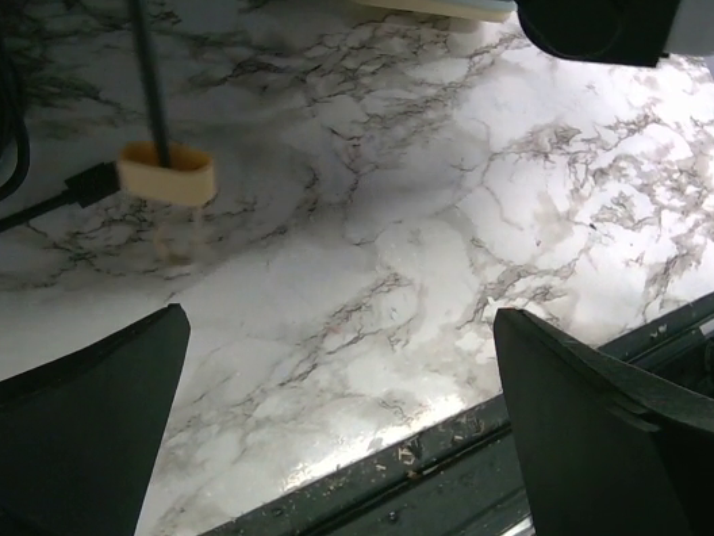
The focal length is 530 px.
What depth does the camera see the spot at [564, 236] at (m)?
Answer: About 0.499 m.
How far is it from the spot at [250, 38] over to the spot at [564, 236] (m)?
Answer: About 0.331 m.
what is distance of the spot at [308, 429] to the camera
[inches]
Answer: About 14.1 in.
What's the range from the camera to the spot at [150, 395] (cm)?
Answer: About 12.5 cm.
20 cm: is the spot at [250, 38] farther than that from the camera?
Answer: Yes.
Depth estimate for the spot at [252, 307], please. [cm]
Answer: About 36.4 cm.
